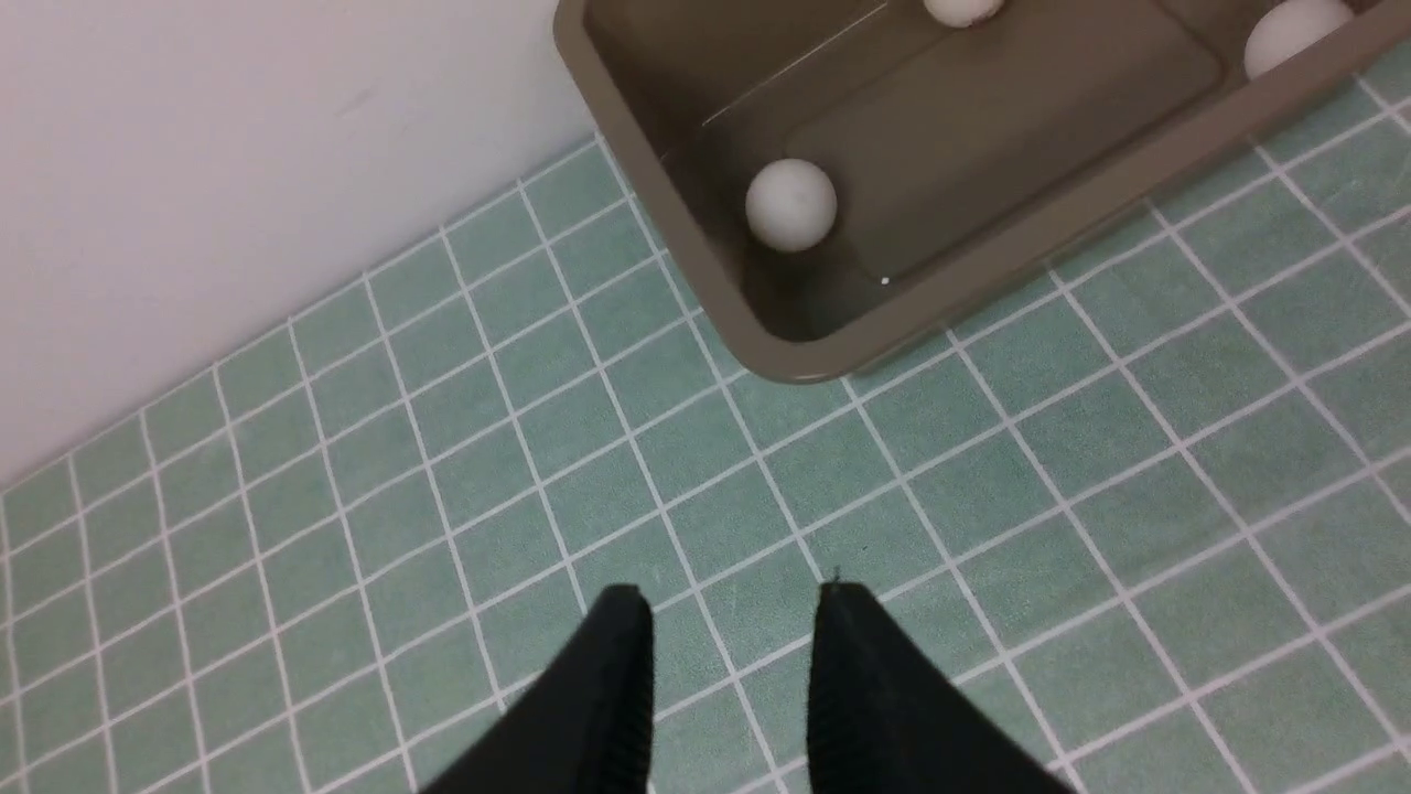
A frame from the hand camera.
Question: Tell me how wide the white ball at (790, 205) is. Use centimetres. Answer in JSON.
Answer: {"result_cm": 4.0}

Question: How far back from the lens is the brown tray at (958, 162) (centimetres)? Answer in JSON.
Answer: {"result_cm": 44.8}

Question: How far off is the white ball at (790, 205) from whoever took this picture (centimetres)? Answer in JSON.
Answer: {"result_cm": 43.8}

